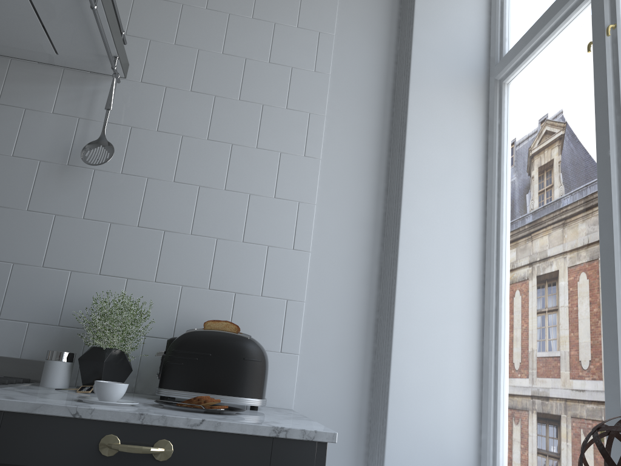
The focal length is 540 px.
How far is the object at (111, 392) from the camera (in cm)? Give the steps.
Endpoints: (93, 387), (126, 390)
True size ≈ 7.0 cm
Apparent size = √((126 - 93)² + (390 - 387)²) = 33 px
Distance = focal length × true size / apparent size = 540 × 7.0 / 33 = 114.5 cm
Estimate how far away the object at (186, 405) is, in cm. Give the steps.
Endpoints: (155, 402), (227, 408)
True size ≈ 16.1 cm
Apparent size = √((227 - 155)² + (408 - 402)²) = 72 px
Distance = focal length × true size / apparent size = 540 × 16.1 / 72 = 120.8 cm
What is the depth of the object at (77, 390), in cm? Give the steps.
Endpoints: (56, 389), (93, 389)
True size ≈ 9.5 cm
Apparent size = 93 - 56 = 37 px
Distance = focal length × true size / apparent size = 540 × 9.5 / 37 = 138.6 cm
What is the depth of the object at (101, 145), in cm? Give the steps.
Endpoints: (117, 78), (82, 160)
True size ≈ 27.8 cm
Apparent size = √((117 - 82)² + (160 - 78)²) = 89 px
Distance = focal length × true size / apparent size = 540 × 27.8 / 89 = 168.7 cm
